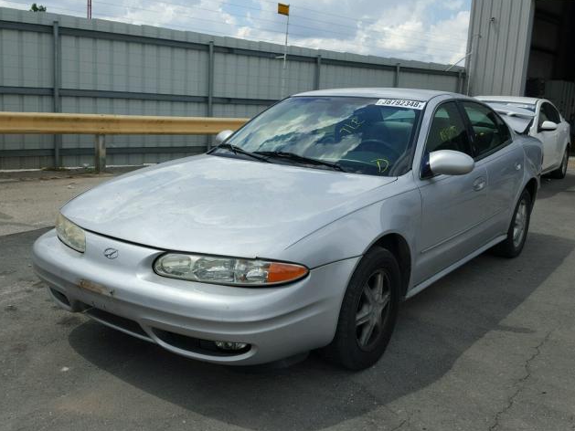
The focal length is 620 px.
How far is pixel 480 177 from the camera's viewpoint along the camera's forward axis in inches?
182

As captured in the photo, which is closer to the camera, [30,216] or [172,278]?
[172,278]

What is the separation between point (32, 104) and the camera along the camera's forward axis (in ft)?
32.3

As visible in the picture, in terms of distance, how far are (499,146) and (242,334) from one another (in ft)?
11.2

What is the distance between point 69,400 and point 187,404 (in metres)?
0.57

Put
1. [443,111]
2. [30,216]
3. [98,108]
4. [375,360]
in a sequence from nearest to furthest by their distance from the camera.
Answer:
[375,360], [443,111], [30,216], [98,108]

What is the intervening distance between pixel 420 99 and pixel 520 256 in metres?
2.43

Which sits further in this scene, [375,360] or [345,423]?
[375,360]

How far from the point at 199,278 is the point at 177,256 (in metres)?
0.15

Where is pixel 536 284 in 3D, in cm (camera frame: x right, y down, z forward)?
(207, 58, 513)

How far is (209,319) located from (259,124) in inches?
88.6

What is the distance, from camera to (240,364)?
9.36 ft

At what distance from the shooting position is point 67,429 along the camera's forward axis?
272 centimetres

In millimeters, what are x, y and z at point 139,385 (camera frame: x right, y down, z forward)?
(-750, 864, 3124)

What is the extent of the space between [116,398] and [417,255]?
193 cm

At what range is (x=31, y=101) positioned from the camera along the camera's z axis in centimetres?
983

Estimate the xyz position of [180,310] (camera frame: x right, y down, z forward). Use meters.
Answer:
(-0.47, 0.42, 2.73)

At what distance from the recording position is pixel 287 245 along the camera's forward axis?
2.83m

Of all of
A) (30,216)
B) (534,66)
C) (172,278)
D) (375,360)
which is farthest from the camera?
(534,66)

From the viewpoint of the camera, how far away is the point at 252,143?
4383 millimetres

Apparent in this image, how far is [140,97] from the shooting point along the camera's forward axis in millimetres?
11159

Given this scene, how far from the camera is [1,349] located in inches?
137

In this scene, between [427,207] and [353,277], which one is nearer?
[353,277]
